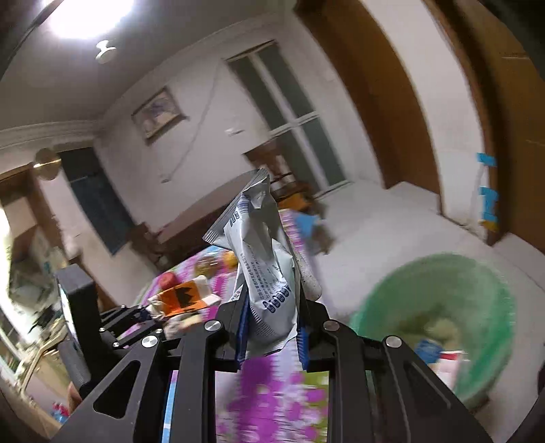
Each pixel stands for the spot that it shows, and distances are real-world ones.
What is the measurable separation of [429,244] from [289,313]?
1500mm

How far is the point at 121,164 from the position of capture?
2.178 meters

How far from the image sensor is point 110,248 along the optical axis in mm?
1682

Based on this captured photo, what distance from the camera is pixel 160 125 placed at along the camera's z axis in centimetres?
205.7

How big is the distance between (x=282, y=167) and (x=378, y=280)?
68.00 inches

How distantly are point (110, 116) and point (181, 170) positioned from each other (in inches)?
55.66

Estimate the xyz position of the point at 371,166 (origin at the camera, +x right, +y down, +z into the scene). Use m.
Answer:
(1.133, -0.764, 2.119)

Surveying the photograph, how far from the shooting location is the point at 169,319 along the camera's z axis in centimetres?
20.6

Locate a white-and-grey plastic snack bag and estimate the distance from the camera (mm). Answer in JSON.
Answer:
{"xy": [268, 269], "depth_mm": 105}

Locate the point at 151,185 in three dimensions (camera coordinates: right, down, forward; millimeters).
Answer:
(-1584, -622, 2375)

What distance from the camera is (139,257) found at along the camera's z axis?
2071 millimetres

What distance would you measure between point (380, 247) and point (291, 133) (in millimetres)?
1748

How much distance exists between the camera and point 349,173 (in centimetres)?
260.2

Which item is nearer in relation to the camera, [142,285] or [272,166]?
[142,285]

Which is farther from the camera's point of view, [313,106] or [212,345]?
[313,106]

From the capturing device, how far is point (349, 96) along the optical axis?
1.630 meters

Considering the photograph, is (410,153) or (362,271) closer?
(362,271)

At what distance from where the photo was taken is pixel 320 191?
2.732 m
